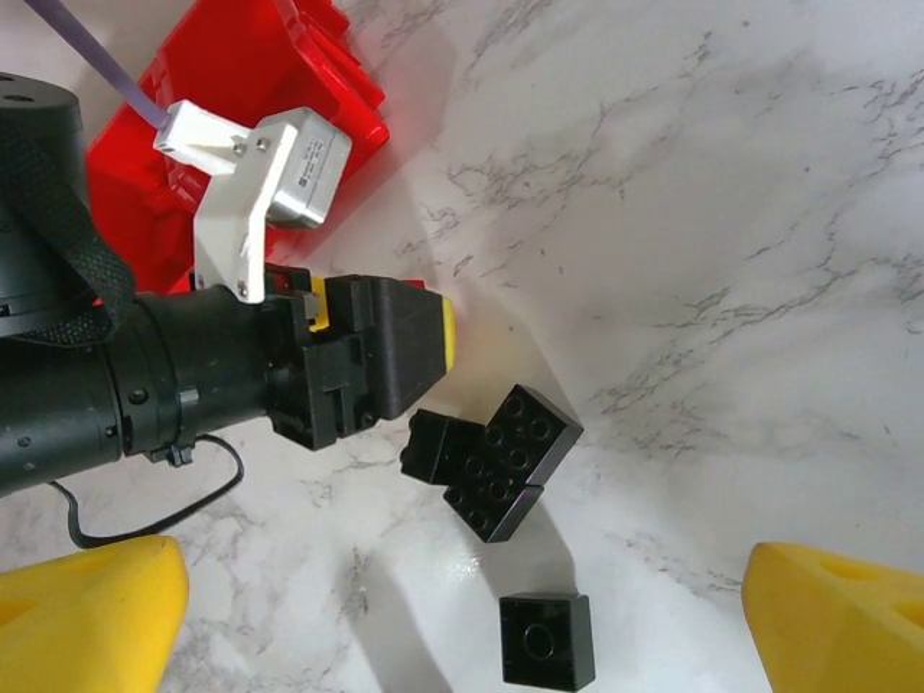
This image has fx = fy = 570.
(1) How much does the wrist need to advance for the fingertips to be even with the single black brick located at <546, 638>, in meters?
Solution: 0.083 m
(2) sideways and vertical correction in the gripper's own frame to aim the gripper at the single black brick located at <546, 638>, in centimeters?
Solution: right: 3.1 cm and down: 12.1 cm
